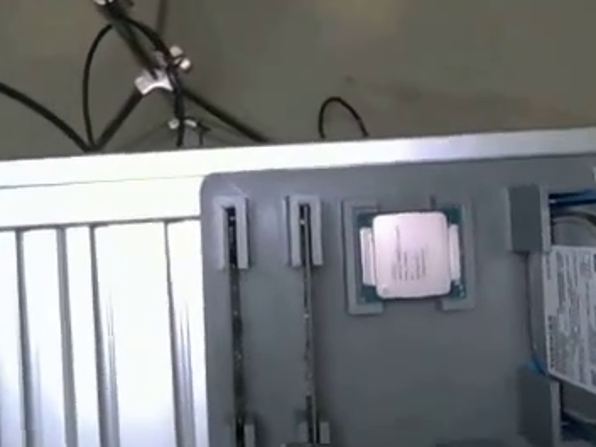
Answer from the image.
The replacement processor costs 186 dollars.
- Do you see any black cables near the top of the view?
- Yes, there are some.
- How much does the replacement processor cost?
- It costs 186 dollars.
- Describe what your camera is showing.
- A grey holder with a square processor chip, two thin upright boards in slots and a labelled part with blue wires sits beside ridged silvery metal, with black cables behind.
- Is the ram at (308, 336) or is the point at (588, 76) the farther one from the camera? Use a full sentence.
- Between the point at (588, 76) and the ram at (308, 336), the one that lies farther from the camera is the point at (588, 76).
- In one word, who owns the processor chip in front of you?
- Unknown
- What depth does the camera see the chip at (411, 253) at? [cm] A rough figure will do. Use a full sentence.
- The camera is separated from the chip at (411, 253) by 34 cm.
